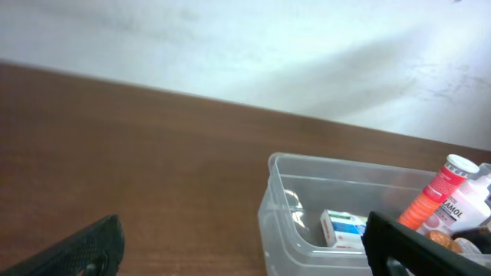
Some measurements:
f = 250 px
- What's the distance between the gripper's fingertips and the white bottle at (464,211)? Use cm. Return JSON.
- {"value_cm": 38.9}
